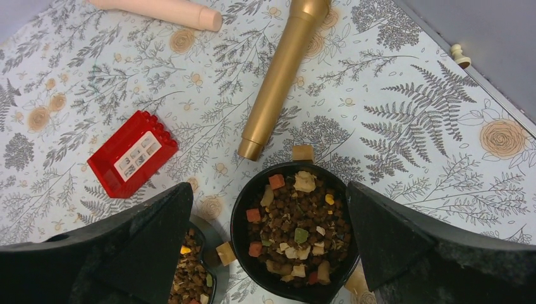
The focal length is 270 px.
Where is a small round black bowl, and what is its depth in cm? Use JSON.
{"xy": [207, 237], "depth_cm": 30.4}
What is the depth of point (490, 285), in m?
0.054
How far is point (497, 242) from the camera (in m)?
0.070
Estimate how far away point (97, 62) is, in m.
0.420
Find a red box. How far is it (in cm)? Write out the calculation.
Pixel: (138, 149)
Opposite edges: (102, 184), (162, 125)
Apparent span = √((162 − 102)² + (184 − 125)²) = 84 px
Real span ≈ 10.5 cm
Depth = focal length × real span ÷ apparent span = 270 × 10.5 ÷ 84 = 33.8 cm
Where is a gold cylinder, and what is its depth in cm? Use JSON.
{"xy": [298, 31], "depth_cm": 31.7}
